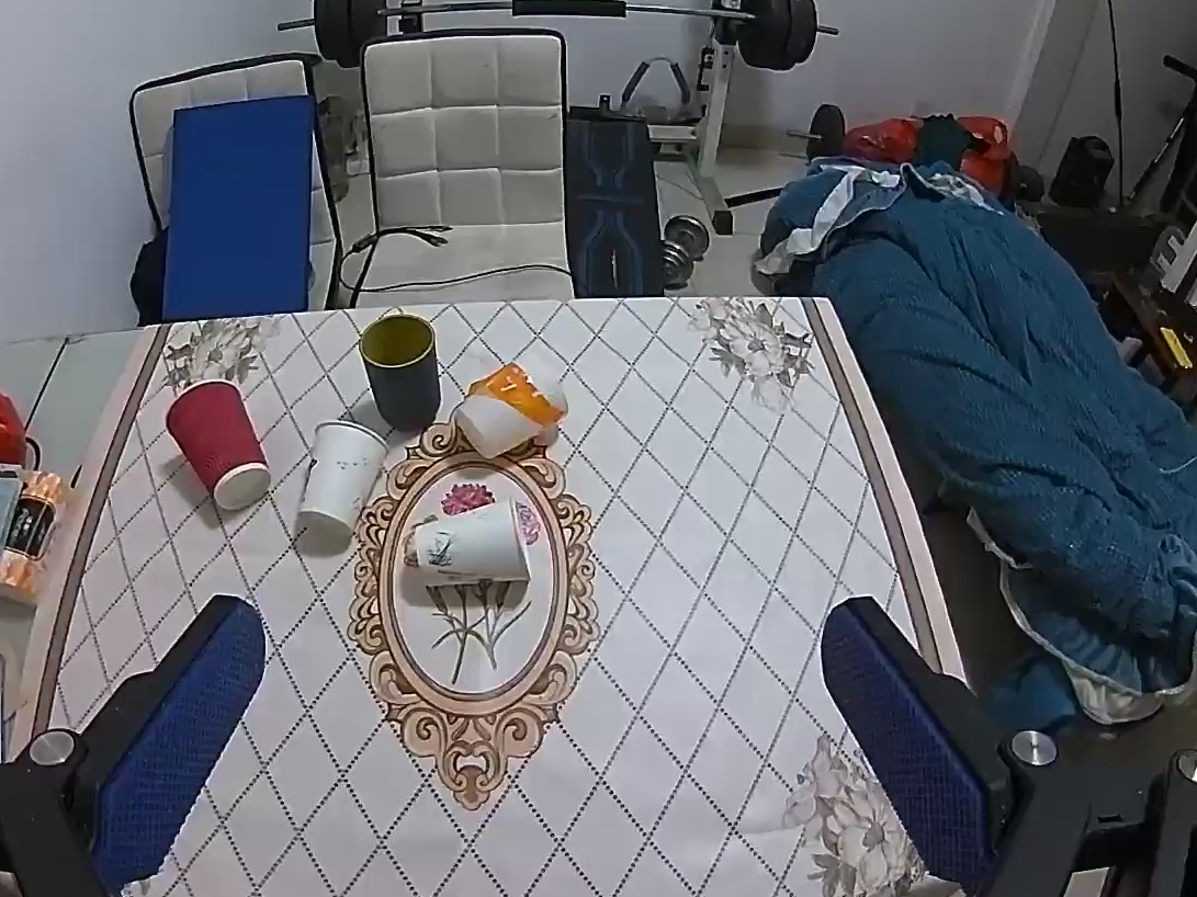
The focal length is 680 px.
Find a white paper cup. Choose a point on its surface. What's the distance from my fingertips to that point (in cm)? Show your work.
Where the fingertips would meet: at (549, 595), depth ≈ 12.9 cm
White paper cup: at (349, 452), depth ≈ 60.9 cm
Ahead = object depth - fingertip depth = 60.9 - 12.9 = 48.0 cm
Right of the fingertips ≈ -18.0 cm
Down from the fingertips ≈ 0.5 cm
Total distance = sqrt(ahead^2 + right^2 + down^2) = sqrt(48.0^2 + (-18.0)^2 + 0.5^2) = 51.3 cm
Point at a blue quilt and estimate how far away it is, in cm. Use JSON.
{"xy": [971, 324], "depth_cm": 141.5}
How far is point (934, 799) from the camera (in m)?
0.071
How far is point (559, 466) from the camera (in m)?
0.678
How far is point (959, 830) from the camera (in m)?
0.063
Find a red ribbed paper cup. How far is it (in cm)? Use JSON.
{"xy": [209, 422], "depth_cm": 60.9}
